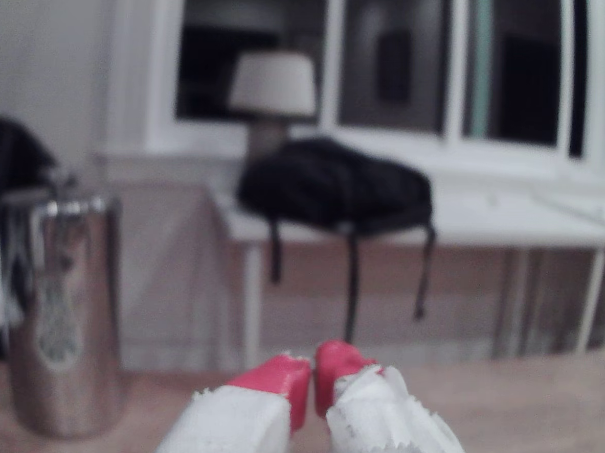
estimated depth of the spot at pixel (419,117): 188.1 centimetres
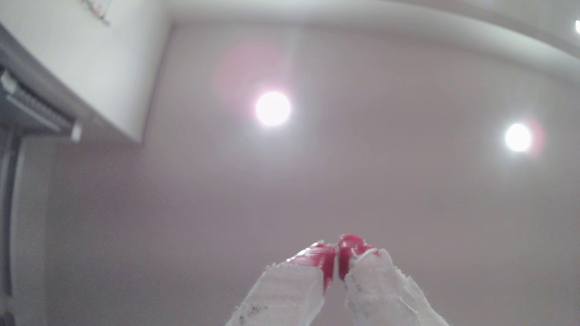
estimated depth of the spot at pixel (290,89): 149.9 centimetres
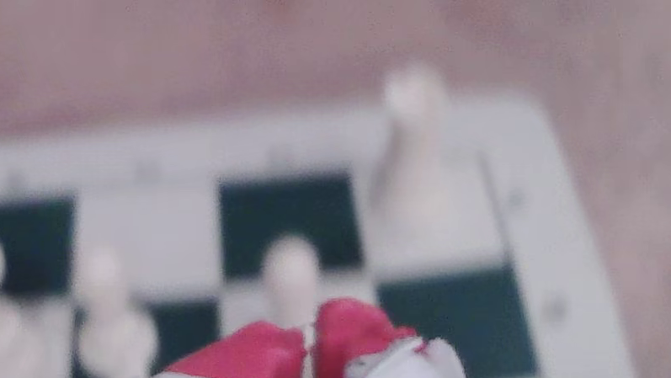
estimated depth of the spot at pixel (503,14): 29.7 centimetres
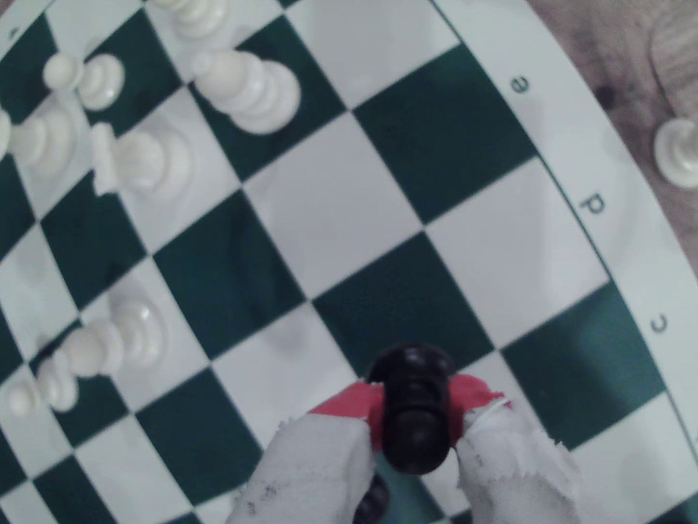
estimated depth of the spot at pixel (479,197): 15.6 centimetres
